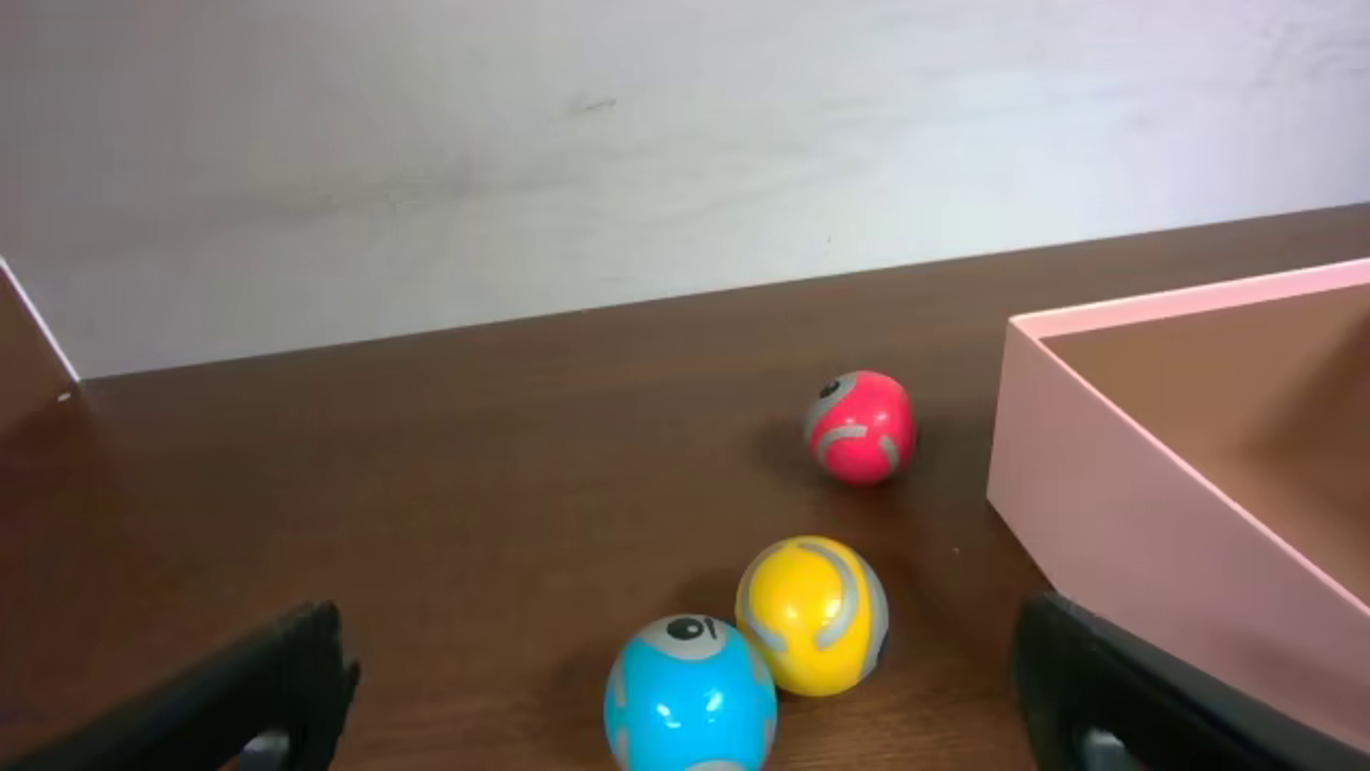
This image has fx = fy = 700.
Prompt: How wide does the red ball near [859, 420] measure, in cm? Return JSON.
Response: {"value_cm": 5}

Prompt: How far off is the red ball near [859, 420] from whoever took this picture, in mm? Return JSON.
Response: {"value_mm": 349}

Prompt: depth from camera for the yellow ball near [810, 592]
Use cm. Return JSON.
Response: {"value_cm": 25}

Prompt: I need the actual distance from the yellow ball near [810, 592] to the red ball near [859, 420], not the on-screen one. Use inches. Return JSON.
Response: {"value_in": 5}

